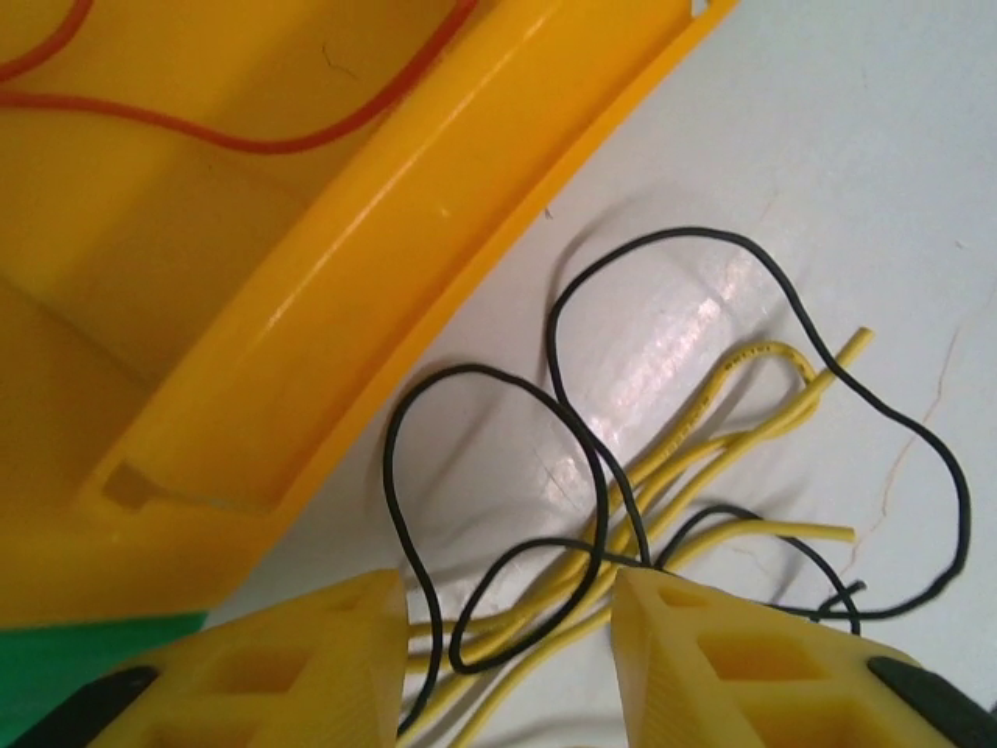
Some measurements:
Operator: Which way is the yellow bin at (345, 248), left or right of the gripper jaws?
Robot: left
